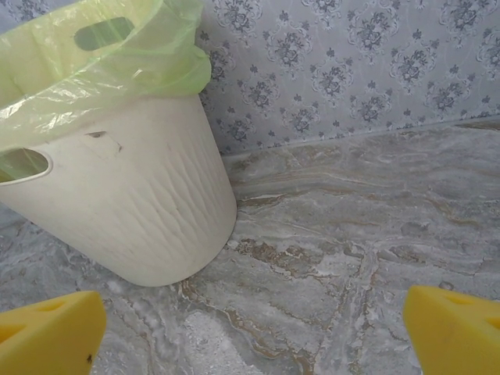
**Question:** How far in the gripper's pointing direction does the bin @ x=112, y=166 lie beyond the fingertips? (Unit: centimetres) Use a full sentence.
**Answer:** The along-axis distance from the fingertips to the bin @ x=112, y=166 works out to 17.2 centimetres.

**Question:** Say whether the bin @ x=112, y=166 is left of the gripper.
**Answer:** yes

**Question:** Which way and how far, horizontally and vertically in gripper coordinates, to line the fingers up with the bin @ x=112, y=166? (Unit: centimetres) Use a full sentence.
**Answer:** Aligning the claw with the bin @ x=112, y=166 in the end effector's frame takes 11.8 centimetres to the left and 2.1 centimetres down.

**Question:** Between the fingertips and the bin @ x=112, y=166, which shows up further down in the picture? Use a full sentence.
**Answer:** The fingertips are further down in the picture.

